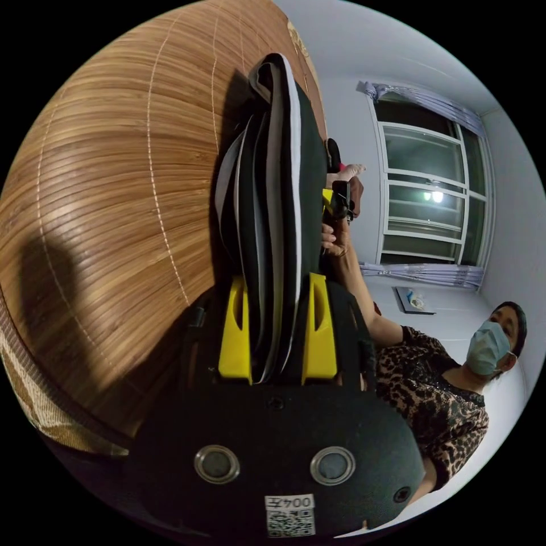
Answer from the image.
**Question:** The point at (x=159, y=240) — depth?
**Answer:** 9 centimetres

**Question:** how far is the point at (x=170, y=250) from the point at (x=201, y=191) in real life
**Answer:** 6 centimetres

**Question:** Less than 20 centimetres between the lens and the point at (x=176, y=331)?
**Answer:** Yes

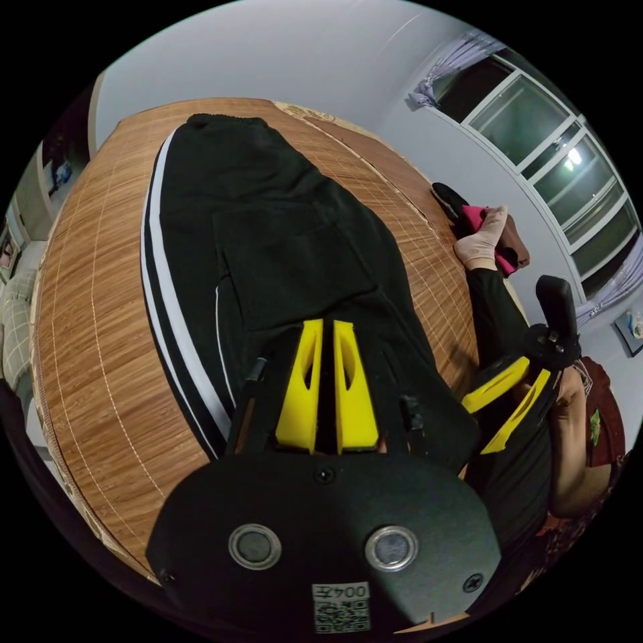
**Question:** The point at (x=477, y=252) — depth?
**Answer:** 44 centimetres

**Question:** how far is the point at (x=458, y=218) from the point at (x=220, y=437) in real life
**Answer:** 105 centimetres

**Question:** Less than 10 centimetres between the lens and the point at (x=243, y=335)?
**Answer:** No

